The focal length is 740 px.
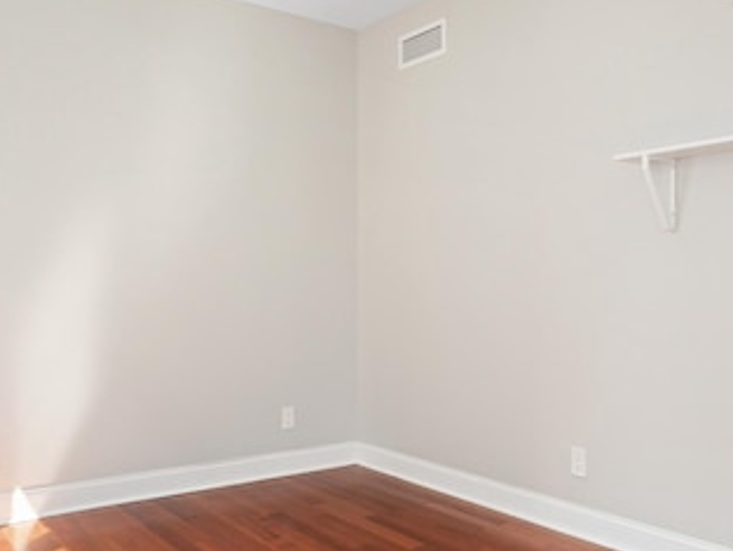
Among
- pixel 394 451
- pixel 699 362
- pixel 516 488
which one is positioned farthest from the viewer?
pixel 394 451

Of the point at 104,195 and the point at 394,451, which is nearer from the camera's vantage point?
the point at 104,195

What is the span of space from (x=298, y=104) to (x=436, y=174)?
39.1 inches

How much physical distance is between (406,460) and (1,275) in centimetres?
240

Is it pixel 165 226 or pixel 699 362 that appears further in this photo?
pixel 165 226

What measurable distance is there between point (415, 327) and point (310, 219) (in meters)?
0.93

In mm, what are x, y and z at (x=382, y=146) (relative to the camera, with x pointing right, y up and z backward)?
(96, 789, -4554)

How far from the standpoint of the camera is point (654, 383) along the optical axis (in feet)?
10.0

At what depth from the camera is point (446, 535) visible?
3346 mm

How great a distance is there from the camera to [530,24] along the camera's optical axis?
3617mm

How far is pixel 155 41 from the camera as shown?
3928mm

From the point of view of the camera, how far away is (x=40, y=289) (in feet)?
11.6

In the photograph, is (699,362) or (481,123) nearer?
(699,362)

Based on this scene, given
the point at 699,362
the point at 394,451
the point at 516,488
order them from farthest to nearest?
the point at 394,451, the point at 516,488, the point at 699,362

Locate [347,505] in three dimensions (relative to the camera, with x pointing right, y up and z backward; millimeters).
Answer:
(-100, -1182, -3792)

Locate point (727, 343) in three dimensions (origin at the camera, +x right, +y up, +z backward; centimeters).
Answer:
(136, -26, -282)

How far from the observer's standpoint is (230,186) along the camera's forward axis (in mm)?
4210

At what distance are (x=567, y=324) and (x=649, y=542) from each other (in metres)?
0.97

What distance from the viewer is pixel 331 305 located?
4.63 meters

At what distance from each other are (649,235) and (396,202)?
1701 mm

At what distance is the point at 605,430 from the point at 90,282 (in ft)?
8.38

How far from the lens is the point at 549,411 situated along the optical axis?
137 inches

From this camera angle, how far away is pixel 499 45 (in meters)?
3.78
